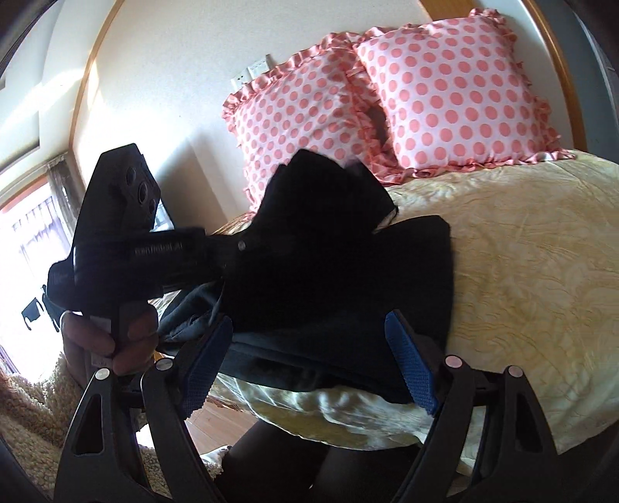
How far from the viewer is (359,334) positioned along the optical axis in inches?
5.43

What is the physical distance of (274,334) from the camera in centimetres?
15.7

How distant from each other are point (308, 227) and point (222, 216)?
0.971 metres

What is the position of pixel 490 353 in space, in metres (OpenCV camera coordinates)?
(0.108, 0.060, 0.102)

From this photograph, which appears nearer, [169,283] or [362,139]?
[169,283]

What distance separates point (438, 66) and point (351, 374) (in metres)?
0.549

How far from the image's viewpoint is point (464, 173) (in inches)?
14.80

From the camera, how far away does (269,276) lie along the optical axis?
0.168 meters

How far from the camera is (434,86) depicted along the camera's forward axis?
0.347m

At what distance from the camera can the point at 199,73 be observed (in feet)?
2.266

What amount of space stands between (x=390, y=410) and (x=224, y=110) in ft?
3.091

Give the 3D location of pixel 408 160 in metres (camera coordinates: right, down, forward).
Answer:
(0.221, -0.201, 0.470)

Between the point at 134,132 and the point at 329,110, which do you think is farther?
the point at 134,132

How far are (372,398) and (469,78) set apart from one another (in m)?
0.548

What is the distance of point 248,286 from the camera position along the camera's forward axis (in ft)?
0.540

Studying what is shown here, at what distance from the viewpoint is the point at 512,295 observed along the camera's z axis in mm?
124

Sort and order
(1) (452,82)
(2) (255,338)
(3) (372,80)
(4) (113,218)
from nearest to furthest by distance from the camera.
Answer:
(4) (113,218) < (2) (255,338) < (1) (452,82) < (3) (372,80)

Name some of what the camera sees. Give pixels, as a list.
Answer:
- pants [348, 271]
- cream bedspread [534, 271]
